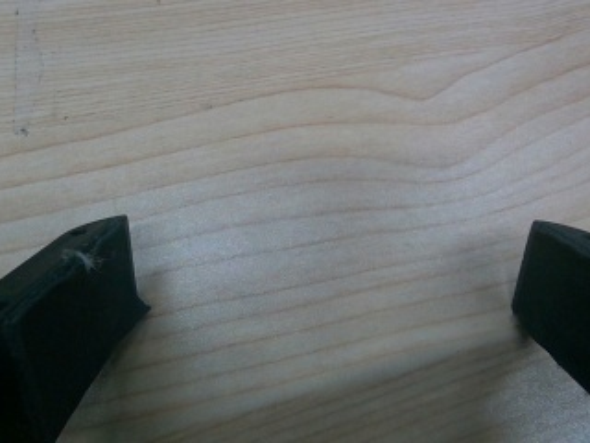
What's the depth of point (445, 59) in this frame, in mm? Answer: around 134 millimeters
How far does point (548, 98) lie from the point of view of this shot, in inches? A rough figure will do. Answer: around 5 inches
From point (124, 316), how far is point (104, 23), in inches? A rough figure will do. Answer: around 4 inches
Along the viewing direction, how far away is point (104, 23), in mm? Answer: around 140 millimeters
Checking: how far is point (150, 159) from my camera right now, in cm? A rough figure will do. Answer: around 12 centimeters
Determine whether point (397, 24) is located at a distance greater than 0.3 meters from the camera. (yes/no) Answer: no
